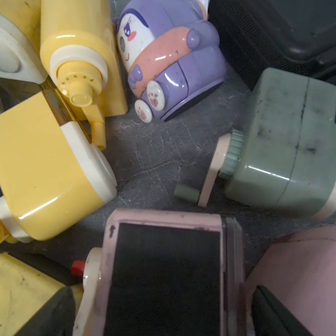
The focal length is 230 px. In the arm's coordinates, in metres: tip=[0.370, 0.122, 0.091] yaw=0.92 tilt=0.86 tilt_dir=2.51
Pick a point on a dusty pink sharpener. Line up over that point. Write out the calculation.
Dusty pink sharpener: pixel (163, 287)
Where the gripper would land: (166, 307)
Offset right in the image ≈ -0.001 m
Offset up in the image ≈ 0.008 m
Image right, in the arm's axes = (cos(yaw), sin(yaw)) = (cos(0.92), sin(0.92)) = (0.606, 0.796)
Image up, in the arm's axes = (-sin(yaw), cos(yaw)) = (-0.796, 0.606)
Move = offset right × image right + offset up × image up = -0.001 × (0.606, 0.796) + 0.008 × (-0.796, 0.606) = (-0.007, 0.004) m
Goal = tip + move = (0.370, 0.122) + (-0.007, 0.004) = (0.363, 0.126) m
Length of the move = √((-0.007)² + 0.004²) = 0.008 m
Already lined up (within 0.02 m)? 0.008 < 0.02, so yes
